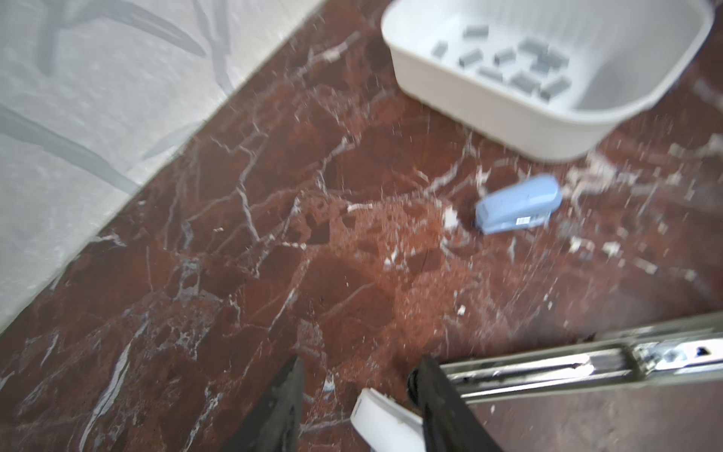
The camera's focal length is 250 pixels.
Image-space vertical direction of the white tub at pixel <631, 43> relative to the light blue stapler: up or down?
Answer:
Up
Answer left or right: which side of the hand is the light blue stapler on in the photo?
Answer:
Right
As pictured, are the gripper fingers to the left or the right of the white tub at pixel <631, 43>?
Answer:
Left
